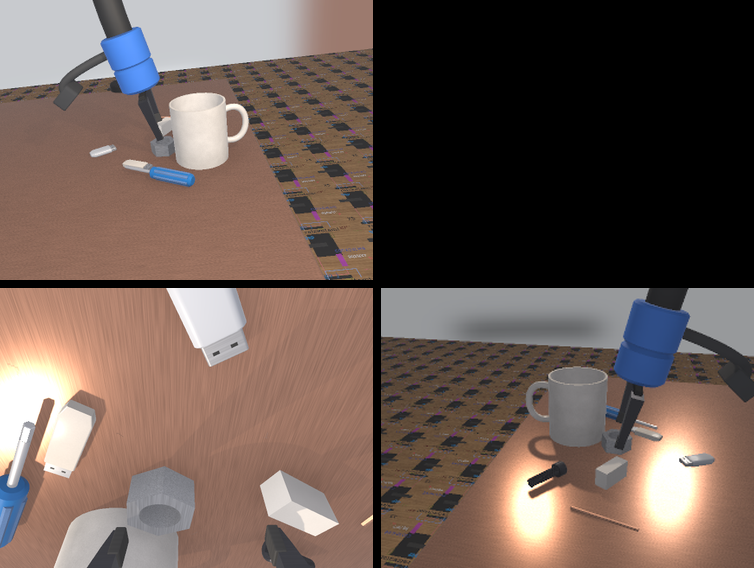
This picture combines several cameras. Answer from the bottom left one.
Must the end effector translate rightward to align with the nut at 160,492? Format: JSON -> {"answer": false}
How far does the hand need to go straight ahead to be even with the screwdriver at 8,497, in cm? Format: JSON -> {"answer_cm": 1.0}
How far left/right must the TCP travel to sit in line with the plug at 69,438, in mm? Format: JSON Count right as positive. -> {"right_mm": -64}
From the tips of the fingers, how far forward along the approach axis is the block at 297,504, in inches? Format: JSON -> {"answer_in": 0.3}
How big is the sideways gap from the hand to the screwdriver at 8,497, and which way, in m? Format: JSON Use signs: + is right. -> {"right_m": -0.105}
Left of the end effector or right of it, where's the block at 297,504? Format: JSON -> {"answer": "right"}
